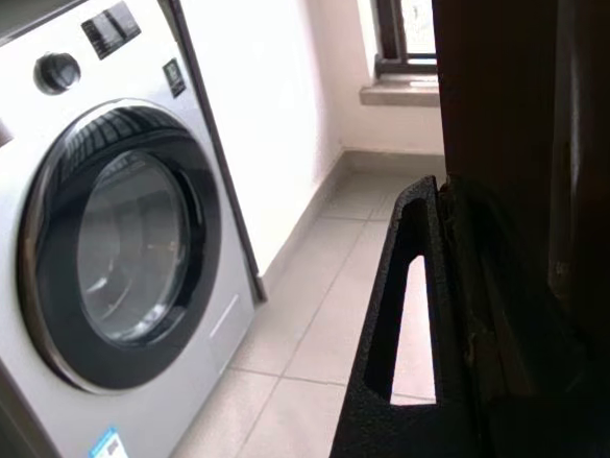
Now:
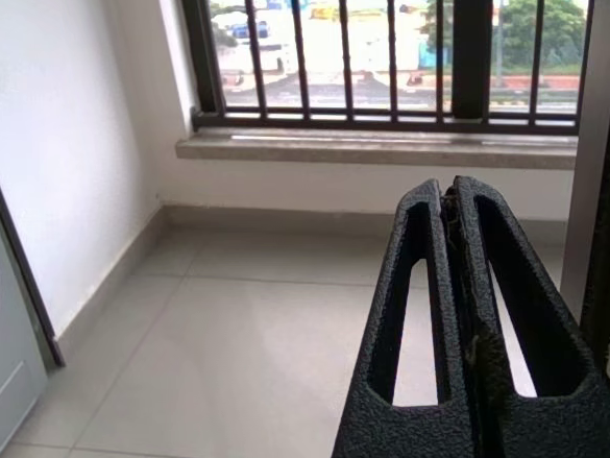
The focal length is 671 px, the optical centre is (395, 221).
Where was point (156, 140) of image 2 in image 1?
[342, 87]
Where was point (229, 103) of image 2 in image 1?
[410, 50]
